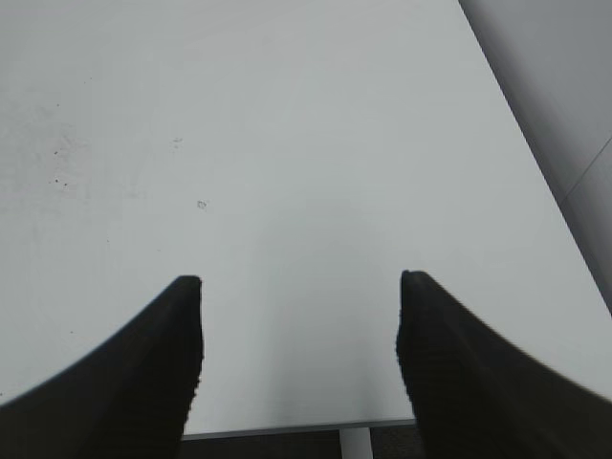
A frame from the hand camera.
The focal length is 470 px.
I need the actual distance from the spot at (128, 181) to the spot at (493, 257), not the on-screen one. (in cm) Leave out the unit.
32.0
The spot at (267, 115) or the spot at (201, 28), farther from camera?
spot at (201, 28)
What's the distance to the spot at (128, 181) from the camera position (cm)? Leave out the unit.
42.0
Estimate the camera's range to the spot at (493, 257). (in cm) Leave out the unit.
38.4
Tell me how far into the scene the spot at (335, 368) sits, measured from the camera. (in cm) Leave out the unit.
32.6
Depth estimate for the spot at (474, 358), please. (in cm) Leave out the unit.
8.0
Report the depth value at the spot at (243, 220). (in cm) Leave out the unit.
39.8
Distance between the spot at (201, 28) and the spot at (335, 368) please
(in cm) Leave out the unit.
42.7
